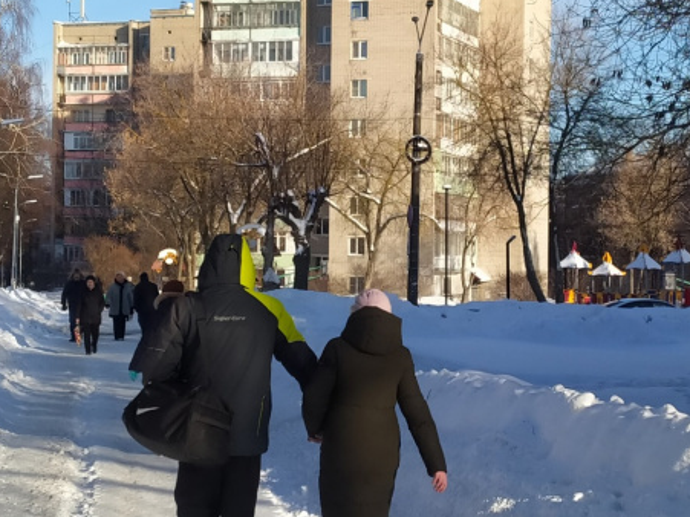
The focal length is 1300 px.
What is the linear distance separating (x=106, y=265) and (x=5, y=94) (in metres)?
15.1

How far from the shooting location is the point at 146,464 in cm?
1233

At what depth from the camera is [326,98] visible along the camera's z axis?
49.1 m

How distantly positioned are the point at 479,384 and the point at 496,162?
31470mm

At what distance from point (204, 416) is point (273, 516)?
11.5 feet

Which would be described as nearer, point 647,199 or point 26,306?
point 647,199

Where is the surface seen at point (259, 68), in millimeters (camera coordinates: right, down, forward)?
(-4357, -9723, 66149)

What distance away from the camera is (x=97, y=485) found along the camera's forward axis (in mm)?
11064

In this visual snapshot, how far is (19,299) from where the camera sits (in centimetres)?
5461

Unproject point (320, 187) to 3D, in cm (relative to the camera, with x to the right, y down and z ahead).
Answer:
(-88, -260, 4727)

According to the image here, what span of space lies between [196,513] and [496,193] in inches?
1764

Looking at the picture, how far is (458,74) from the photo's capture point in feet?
145

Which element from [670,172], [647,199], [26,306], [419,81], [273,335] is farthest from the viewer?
[26,306]

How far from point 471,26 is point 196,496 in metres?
66.7

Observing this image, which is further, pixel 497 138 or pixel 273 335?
pixel 497 138

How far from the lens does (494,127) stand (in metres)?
41.3

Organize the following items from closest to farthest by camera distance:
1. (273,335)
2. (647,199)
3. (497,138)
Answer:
1. (273,335)
2. (647,199)
3. (497,138)

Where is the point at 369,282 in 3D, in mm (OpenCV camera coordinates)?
(1072, 1021, 56225)

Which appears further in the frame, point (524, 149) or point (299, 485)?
point (524, 149)

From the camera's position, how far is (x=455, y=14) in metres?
76.4

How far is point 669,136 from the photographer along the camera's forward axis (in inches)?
480

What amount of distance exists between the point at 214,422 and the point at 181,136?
4305cm

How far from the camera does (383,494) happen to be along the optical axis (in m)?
6.21
